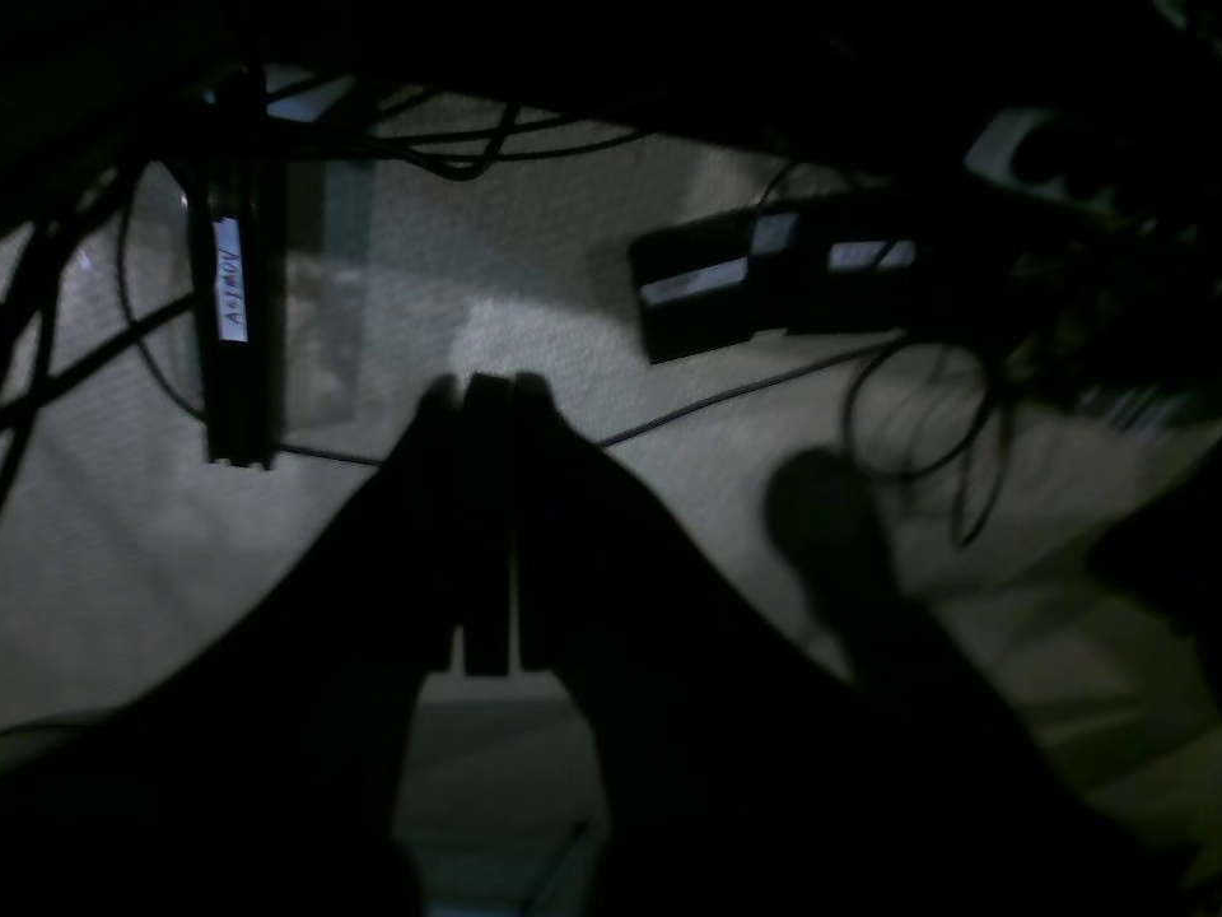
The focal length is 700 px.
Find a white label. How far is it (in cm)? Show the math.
Position in the image: (234, 279)
Opposite edges: (223, 217), (233, 341)
Span in the image = √((233 - 223)² + (341 - 217)²) = 124 px
Physical span ≈ 8.3 cm
Depth = focal length · physical span / span in the image = 700 · 8.3 / 124 = 46.9 cm
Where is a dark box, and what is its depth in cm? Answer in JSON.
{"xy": [737, 279], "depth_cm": 56.5}
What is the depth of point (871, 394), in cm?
65.8
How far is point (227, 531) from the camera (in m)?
0.62
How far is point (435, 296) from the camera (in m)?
0.57
